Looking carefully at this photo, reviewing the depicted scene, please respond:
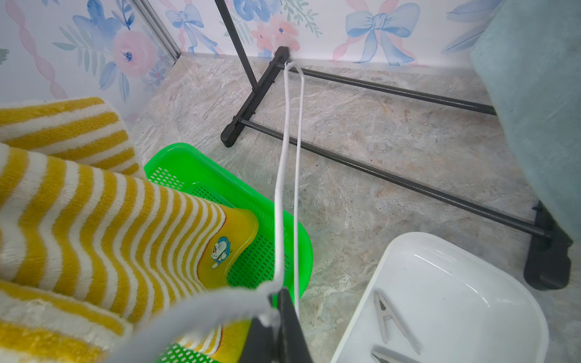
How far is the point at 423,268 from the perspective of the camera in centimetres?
32.8

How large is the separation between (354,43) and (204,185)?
476mm

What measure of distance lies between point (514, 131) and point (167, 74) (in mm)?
873

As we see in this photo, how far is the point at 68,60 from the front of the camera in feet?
1.68

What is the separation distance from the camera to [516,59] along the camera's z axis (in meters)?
0.29

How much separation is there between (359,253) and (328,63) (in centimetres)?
46.5

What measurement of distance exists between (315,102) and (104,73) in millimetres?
628

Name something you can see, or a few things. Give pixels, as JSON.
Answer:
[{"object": "bare white hanger", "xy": [281, 176]}]

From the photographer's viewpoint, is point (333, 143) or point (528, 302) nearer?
point (528, 302)

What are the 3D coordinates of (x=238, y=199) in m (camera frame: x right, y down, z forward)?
(-0.096, 0.030, 0.375)

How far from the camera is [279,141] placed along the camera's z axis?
19.09 inches

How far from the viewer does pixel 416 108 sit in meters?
0.45

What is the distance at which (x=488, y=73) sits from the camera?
34.1cm

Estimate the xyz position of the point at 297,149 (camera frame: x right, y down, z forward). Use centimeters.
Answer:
(1.4, -6.5, 45.9)

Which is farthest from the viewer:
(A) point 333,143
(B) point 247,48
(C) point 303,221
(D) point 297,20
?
(B) point 247,48

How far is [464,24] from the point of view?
419 millimetres

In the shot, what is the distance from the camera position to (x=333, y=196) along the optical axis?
1.336 ft

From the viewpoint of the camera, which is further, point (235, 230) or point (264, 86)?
point (264, 86)
